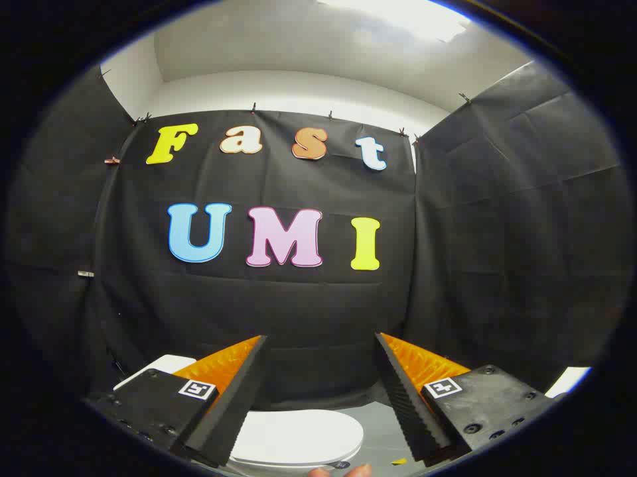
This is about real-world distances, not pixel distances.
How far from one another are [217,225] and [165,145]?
79.2 centimetres

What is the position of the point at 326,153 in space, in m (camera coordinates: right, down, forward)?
(0.043, -0.588, 1.216)

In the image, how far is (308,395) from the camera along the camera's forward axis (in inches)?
35.01

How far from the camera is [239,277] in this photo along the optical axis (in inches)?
37.01

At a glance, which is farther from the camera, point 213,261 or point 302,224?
point 302,224

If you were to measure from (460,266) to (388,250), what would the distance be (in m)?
0.412

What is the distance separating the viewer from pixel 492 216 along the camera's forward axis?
0.730 m

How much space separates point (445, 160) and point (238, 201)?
118.8 cm

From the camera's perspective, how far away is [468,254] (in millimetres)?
842

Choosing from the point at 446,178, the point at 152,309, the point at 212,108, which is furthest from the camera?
the point at 212,108

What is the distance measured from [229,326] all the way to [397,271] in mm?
933

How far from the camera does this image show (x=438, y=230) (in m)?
1.059

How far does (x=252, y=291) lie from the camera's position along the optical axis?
938mm

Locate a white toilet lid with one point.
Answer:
(295,434)

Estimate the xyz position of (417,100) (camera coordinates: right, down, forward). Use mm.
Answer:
(1051, -1740, 1703)

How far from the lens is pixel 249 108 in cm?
122.0

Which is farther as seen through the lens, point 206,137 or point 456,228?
point 206,137

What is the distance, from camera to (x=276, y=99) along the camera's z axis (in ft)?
4.282
